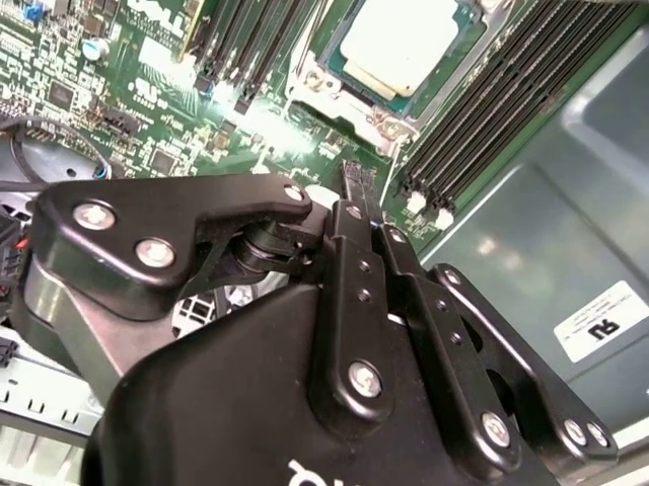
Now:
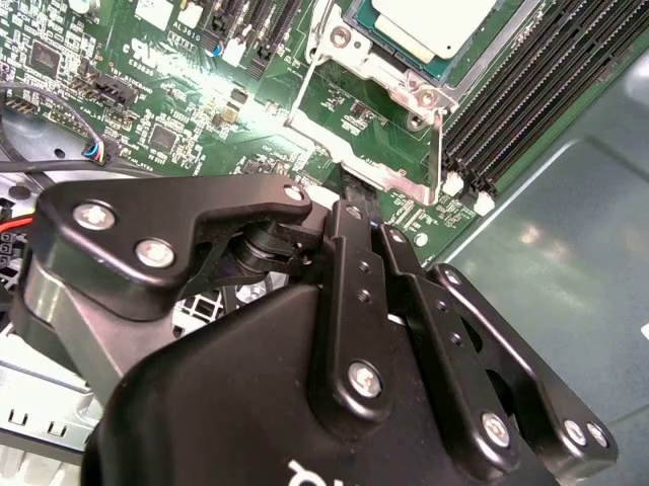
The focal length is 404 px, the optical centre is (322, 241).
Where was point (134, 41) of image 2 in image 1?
[138, 80]
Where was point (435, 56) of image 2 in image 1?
[396, 94]
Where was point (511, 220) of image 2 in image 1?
[470, 233]
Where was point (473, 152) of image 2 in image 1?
[434, 174]
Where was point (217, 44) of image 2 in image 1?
[209, 84]
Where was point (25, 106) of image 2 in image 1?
[43, 135]
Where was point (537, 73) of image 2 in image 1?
[486, 108]
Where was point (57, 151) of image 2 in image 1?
[69, 170]
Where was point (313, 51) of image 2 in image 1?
[292, 89]
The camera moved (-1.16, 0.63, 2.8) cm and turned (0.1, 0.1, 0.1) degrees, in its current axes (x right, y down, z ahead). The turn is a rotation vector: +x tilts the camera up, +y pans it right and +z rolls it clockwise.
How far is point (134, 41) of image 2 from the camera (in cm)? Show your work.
In image 1: (138, 80)
Lens distortion: small
Corrected for the turn = (138, 80) rotated by (-0.1, -0.1, -0.1) degrees = (137, 81)
Shift in y = 81 − 41 = 40 px
Pixels from centre = 81 − 241 = -160 px
Depth = (focal length × move down − pixels from centre × move ahead) / shift = (404 × 0.63 − (-160) × 2.8) / 40 = (254.52 − (-448)) / 40 = 702.52 / 40 = 17.6 cm
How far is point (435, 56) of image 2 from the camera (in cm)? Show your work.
In image 1: (396, 94)
Lens distortion: small
Corrected for the turn = (396, 94) rotated by (-0.1, -0.1, -0.1) degrees = (395, 95)
Shift in x = 395 − 435 = -40 px
Pixels from centre = 395 − 322 = 73 px
Depth = (focal length × move right − pixels from centre × move ahead) / shift = (404 × (-1.16) − 73 × 2.8) / (-40) = (-468.64 − 204.4) / (-40) = -673.04 / (-40) = 16.8 cm
